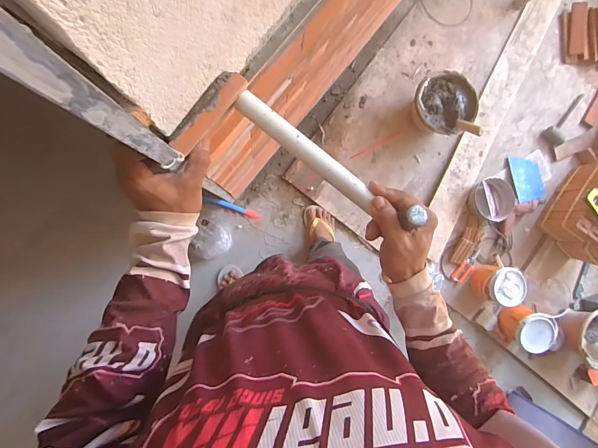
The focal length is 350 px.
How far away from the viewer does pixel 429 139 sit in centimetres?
144.9

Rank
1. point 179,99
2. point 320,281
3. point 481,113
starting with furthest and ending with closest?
point 481,113 → point 320,281 → point 179,99

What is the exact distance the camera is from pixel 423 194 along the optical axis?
1.45 metres

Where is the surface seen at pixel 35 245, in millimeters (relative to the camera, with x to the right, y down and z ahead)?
(-1108, 91, 1623)

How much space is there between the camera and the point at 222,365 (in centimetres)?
31.2

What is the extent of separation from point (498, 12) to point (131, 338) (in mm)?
1851

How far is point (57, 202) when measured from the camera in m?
1.66

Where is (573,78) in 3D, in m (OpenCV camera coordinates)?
(1.304, -0.692, 1.537)

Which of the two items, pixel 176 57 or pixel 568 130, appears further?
pixel 568 130

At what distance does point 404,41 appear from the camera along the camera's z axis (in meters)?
1.44

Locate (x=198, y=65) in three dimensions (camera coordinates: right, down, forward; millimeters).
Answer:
(-92, -149, 342)

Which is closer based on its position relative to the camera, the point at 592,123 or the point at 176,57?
the point at 176,57

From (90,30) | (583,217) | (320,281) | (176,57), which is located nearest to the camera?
(90,30)

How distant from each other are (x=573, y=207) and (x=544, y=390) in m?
0.86

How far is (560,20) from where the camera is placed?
1.50 meters

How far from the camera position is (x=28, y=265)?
5.380 feet

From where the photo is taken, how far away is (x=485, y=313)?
4.826 feet

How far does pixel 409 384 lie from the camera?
26.5 centimetres

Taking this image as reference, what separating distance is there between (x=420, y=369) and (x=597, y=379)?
162.6 centimetres

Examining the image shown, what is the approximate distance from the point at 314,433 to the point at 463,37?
67.46 inches

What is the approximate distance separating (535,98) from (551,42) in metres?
0.27

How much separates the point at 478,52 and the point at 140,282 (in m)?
1.65
